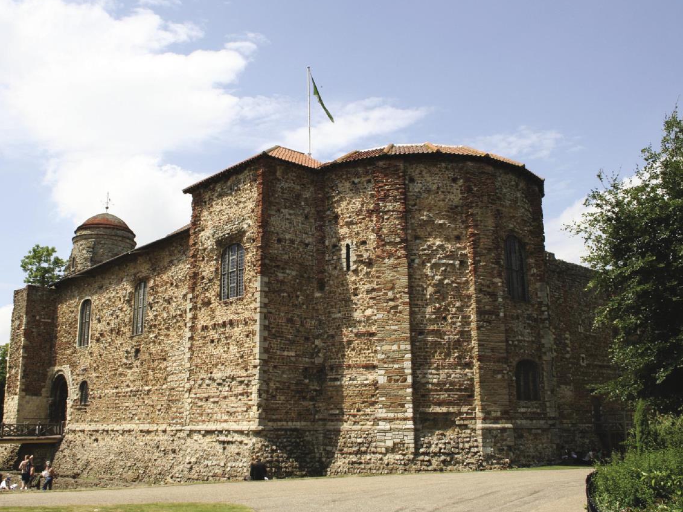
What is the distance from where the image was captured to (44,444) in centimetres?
3059

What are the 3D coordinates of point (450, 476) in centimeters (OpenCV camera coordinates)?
(279, 565, 1696)

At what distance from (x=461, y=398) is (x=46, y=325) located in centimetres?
2367

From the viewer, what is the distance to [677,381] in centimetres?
1612

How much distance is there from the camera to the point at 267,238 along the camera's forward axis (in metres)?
20.4

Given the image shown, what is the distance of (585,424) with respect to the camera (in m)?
23.9

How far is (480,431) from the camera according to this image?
61.3 ft

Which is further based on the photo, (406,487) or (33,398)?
(33,398)

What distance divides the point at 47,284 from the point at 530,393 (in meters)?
33.2

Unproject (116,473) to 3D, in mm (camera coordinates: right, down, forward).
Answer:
(-8432, 8176, 25128)

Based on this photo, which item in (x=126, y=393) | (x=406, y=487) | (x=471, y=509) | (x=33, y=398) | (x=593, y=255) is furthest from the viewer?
(x=33, y=398)

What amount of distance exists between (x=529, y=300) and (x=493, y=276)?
196 centimetres

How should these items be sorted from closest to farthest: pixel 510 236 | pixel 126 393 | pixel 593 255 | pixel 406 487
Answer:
1. pixel 406 487
2. pixel 593 255
3. pixel 510 236
4. pixel 126 393

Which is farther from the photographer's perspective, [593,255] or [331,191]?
[331,191]

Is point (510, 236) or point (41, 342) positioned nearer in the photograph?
point (510, 236)

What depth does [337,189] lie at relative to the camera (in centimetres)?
2144

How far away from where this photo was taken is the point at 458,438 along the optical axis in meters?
18.6

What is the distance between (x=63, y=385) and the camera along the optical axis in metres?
33.6

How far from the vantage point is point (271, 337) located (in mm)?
19664

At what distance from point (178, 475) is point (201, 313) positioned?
5087 mm

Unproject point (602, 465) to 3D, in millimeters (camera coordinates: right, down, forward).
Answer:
(4652, 3733, 11677)

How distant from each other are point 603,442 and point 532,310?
23.0 ft

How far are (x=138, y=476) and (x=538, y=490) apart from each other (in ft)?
49.8
